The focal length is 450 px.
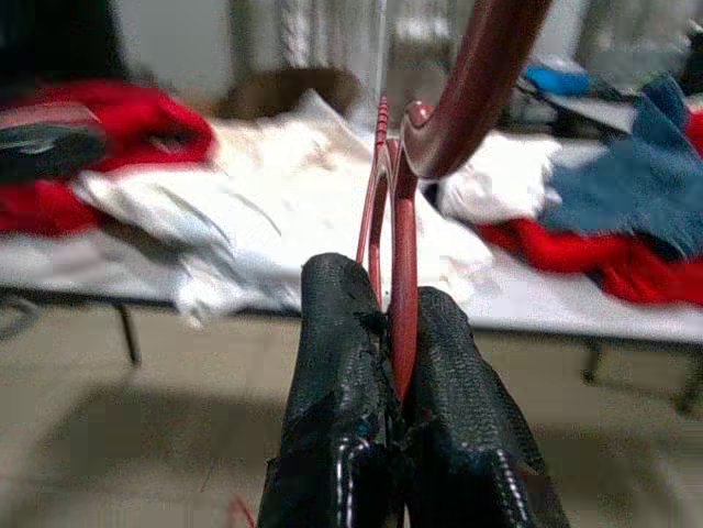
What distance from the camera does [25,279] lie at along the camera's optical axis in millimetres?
395

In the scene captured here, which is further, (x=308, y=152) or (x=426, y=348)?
(x=308, y=152)

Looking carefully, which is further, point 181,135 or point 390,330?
point 181,135

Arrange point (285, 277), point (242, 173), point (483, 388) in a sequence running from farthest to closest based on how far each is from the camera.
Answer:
point (242, 173) → point (285, 277) → point (483, 388)

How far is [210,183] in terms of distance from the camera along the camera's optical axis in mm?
438

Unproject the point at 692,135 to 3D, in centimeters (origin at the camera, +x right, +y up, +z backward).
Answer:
(39.5, 14.2, -51.1)

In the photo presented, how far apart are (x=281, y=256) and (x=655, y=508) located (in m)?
1.079

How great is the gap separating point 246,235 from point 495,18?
0.352 m

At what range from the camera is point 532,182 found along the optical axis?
47.0 centimetres

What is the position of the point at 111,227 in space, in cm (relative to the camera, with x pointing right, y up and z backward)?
(-26.4, 3.5, -48.7)

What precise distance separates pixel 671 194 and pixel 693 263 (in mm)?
78

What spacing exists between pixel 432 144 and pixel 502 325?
0.334 metres

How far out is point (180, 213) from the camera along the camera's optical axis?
423 millimetres

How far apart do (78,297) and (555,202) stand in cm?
50.5

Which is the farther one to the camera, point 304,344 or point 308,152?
point 308,152

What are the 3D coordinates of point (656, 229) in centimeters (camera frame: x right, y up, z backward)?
(26.3, 2.6, -38.1)

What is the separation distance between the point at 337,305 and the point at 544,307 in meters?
0.360

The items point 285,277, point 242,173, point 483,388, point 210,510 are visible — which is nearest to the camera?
point 483,388

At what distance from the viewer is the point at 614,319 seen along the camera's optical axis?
37.5 centimetres

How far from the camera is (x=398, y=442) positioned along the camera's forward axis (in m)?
0.059

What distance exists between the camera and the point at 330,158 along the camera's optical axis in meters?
0.634

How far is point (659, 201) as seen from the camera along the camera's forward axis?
1.389 feet

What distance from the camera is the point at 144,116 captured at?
0.533 meters
